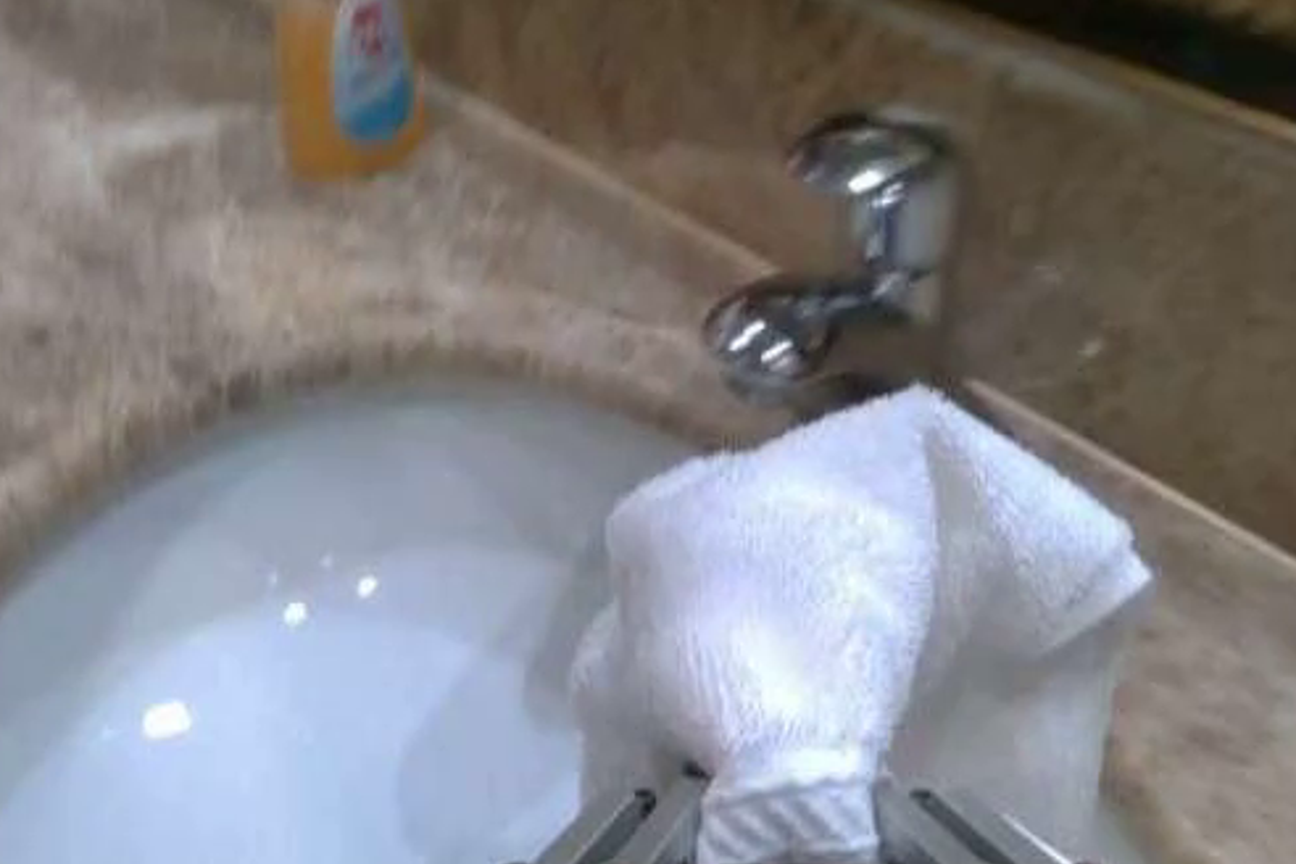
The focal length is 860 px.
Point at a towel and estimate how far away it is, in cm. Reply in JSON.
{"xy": [844, 580], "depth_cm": 17.8}
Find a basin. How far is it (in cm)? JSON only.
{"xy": [206, 794], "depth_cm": 35.7}
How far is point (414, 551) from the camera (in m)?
0.455
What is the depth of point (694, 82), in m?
0.512
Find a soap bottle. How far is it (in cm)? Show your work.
Location: (354, 122)
Edge pixels: (278, 13), (399, 8)
Apparent span = sqrt((399 - 278)**2 + (13 - 8)**2) = 121 px
True span ~ 6.6 cm
Depth = focal length * true span / apparent span = 860 * 6.6 / 121 = 46.9 cm
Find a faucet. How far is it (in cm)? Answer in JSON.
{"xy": [804, 343], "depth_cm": 31.3}
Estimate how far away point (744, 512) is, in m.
0.188
